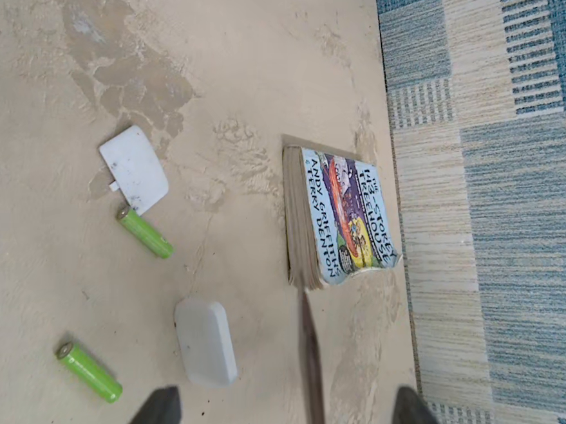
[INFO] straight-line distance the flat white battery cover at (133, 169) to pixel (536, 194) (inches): 23.4
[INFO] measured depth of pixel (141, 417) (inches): 3.5
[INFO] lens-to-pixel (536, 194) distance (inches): 25.2
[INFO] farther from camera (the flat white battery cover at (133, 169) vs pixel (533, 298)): pixel (533, 298)
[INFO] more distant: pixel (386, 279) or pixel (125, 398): pixel (386, 279)
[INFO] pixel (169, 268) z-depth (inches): 12.0
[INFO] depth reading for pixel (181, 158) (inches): 12.5
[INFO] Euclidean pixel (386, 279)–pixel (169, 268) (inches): 16.1
